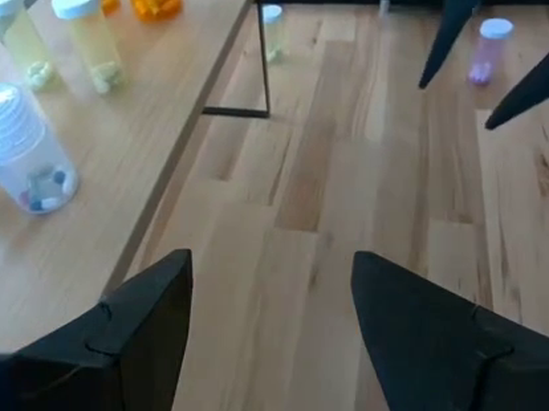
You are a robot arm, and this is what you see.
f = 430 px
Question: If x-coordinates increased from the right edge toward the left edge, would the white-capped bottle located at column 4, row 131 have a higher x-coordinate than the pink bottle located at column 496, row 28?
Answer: yes

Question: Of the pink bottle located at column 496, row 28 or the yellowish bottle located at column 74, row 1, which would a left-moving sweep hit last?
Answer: the yellowish bottle

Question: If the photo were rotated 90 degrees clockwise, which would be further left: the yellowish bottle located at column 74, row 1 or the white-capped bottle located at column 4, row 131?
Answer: the white-capped bottle

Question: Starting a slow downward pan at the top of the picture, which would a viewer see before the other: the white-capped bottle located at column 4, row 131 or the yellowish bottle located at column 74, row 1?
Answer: the yellowish bottle

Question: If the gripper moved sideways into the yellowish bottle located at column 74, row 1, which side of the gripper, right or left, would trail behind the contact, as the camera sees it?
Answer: right

